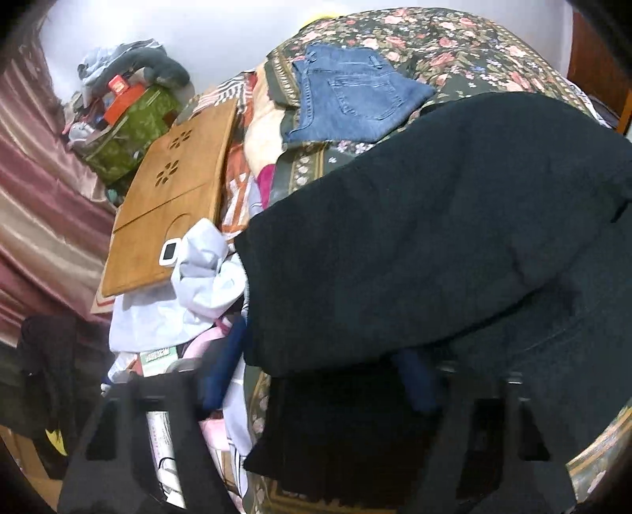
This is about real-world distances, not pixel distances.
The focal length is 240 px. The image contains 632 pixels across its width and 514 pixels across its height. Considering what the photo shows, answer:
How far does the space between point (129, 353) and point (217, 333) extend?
1.037 ft

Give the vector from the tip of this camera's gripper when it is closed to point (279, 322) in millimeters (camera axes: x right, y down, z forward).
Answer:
(-22, 4, 4)

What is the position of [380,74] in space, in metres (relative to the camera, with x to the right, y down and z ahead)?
(0.130, -0.370, 0.387)

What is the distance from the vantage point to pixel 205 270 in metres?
0.304

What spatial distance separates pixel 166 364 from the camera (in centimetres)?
35.5

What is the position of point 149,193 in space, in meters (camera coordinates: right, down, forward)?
(-0.382, -0.140, 0.443)

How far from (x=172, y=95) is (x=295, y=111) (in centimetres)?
134.2

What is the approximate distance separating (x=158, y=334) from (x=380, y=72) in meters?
0.691

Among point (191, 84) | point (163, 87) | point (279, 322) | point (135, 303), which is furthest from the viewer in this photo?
point (191, 84)

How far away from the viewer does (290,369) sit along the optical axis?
11.9 cm

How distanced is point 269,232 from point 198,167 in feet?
1.176

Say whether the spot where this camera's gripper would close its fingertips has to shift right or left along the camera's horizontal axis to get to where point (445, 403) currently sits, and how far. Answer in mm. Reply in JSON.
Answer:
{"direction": "right", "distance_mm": 38}

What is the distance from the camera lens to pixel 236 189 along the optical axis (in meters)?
0.411

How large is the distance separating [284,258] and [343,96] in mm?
359

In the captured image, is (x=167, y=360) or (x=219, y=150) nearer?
(x=167, y=360)

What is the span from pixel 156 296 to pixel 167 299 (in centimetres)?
3.6

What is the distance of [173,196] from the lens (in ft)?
1.315

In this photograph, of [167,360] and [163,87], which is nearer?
[167,360]

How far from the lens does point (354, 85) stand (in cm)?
37.5

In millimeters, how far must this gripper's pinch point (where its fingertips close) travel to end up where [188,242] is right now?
242

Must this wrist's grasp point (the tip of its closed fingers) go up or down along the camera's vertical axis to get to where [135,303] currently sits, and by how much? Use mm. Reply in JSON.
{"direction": "down", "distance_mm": 72}

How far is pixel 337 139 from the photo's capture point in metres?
0.313

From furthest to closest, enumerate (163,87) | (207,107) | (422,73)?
(163,87) → (207,107) → (422,73)

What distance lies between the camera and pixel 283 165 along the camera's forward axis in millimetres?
283

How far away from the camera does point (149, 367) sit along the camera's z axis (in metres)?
0.362

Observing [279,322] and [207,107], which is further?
[207,107]

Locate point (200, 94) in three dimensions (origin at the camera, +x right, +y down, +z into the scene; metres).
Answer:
(-0.472, -0.646, 0.738)
